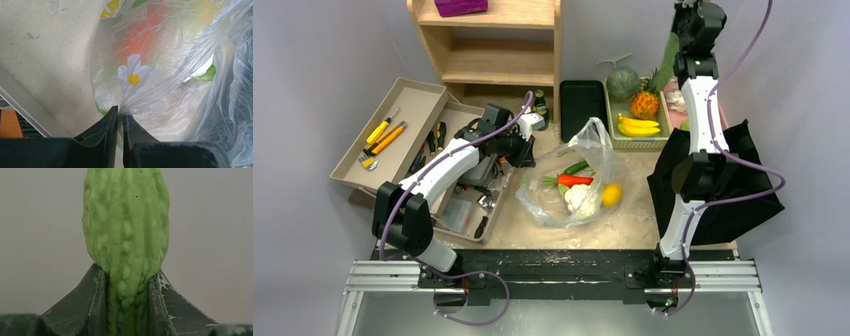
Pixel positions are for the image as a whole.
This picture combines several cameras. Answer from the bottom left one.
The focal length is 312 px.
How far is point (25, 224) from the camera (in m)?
0.31
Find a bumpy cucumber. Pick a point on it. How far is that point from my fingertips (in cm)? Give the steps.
Where the fingertips would meet: at (129, 274), depth ≈ 14.8 cm
Bumpy cucumber: at (125, 207), depth ≈ 10.6 cm
Ahead = object depth - fingertip depth = 10.6 - 14.8 = -4.2 cm
Right of the fingertips ≈ -0.1 cm
Down from the fingertips ≈ -3.0 cm
Total distance = sqrt(ahead^2 + right^2 + down^2) = sqrt((-4.2)^2 + (-0.1)^2 + (-3.0)^2) = 5.2 cm
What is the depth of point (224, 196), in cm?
33.4
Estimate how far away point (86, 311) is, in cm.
8.6
